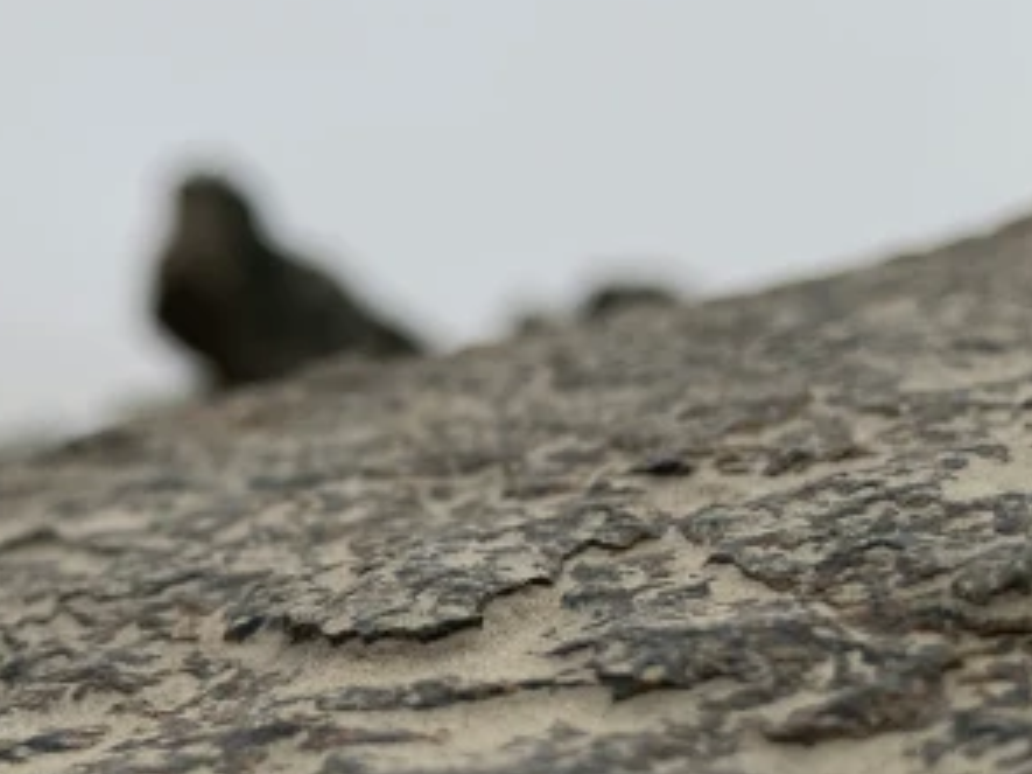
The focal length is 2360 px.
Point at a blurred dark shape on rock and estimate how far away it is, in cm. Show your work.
Location: (253, 295)
Opposite edges: (169, 239), (421, 351)
Size in the image = √((421 − 169)² + (351 − 239)²) = 276 px
True size ≈ 18.0 cm
Distance from the camera = focal length × true size / size in the image = 2360 × 18.0 / 276 = 153.9 cm
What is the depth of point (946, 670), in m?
0.70
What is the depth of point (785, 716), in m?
0.69
